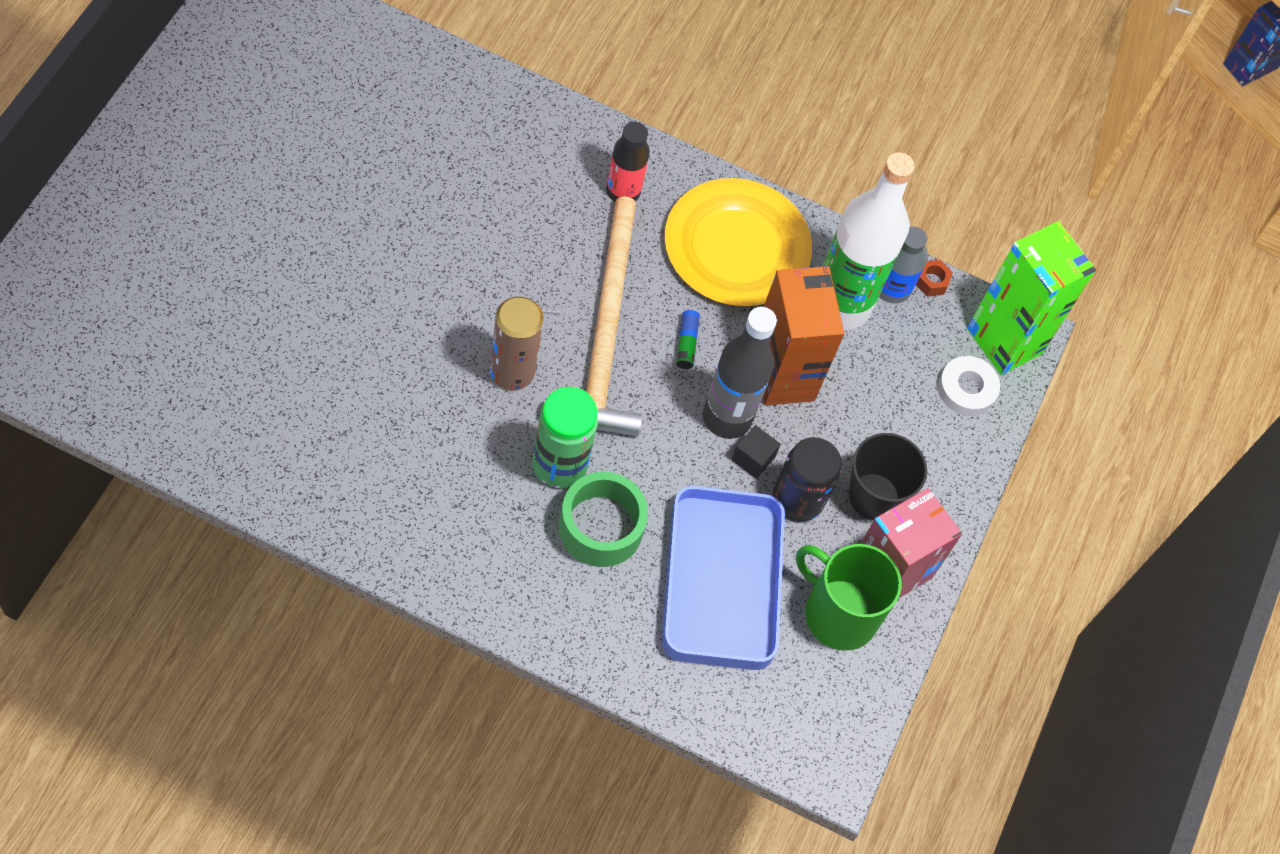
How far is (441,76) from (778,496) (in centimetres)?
69.9

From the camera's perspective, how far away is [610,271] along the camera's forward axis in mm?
2351

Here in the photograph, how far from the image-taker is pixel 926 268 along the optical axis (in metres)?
2.411

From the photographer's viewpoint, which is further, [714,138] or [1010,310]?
[714,138]

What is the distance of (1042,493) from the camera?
3.215 meters

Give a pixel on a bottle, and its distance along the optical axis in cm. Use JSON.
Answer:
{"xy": [906, 267], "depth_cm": 233.5}

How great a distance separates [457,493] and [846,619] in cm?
46.0

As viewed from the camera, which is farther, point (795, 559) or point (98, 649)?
point (98, 649)

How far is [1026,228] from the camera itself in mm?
3443

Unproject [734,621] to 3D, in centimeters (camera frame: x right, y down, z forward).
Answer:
(10.5, 21.6, 219.4)

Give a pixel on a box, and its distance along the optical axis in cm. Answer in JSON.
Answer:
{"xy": [1030, 297], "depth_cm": 224.5}

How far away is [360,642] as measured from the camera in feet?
9.719

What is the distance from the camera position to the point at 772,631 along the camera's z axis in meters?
2.194

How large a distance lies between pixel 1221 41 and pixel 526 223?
1818mm

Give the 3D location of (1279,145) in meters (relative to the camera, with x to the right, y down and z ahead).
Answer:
(1.159, -0.510, 3.574)

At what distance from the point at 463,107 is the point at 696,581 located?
0.684m

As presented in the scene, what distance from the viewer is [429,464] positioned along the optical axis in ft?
7.339

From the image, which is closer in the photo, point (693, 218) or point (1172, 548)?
point (693, 218)

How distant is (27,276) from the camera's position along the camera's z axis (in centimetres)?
228.1
